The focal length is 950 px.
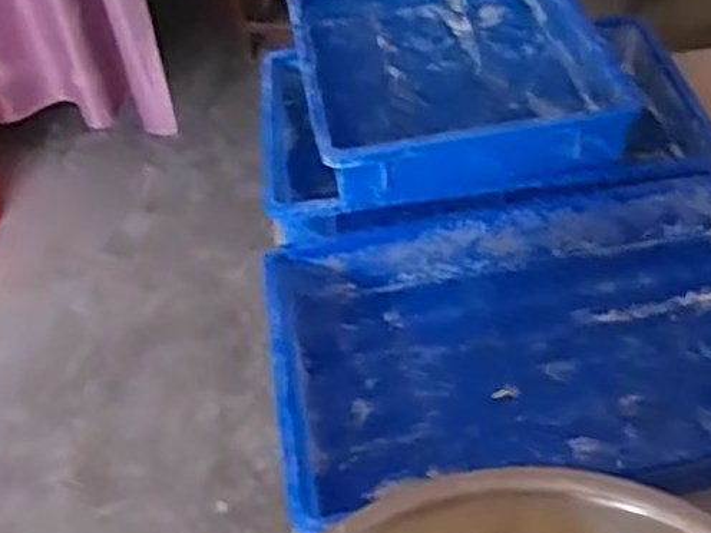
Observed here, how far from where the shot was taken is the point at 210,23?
2.781m

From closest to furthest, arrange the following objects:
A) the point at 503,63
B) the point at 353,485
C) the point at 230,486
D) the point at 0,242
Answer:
the point at 353,485 < the point at 503,63 < the point at 230,486 < the point at 0,242

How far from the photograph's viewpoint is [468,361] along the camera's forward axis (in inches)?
33.15

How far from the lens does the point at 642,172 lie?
36.26 inches

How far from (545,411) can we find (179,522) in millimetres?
1057

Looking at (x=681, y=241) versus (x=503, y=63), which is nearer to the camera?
(x=681, y=241)

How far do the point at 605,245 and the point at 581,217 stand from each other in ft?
0.160

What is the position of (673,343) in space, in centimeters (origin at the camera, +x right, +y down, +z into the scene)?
(28.7, 7.0, 84.3)

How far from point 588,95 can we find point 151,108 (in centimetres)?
151.0

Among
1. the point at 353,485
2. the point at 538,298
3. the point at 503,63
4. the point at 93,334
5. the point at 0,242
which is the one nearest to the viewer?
the point at 353,485

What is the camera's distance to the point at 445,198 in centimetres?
92.7

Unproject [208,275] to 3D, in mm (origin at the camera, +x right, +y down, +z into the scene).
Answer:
(-294, 19, 1963)

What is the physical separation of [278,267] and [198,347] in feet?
3.299

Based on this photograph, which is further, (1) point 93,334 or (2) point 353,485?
(1) point 93,334

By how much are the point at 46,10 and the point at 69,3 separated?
0.093 m

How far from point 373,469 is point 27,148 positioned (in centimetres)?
208.8

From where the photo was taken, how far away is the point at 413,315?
3.000ft

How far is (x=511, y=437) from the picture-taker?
0.797 m

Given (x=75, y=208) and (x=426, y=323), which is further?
(x=75, y=208)

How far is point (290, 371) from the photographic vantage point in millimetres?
782

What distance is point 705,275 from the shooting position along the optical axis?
2.952 ft

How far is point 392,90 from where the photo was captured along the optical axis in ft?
3.507

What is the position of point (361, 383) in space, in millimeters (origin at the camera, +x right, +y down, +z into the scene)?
(6, 104, 851)
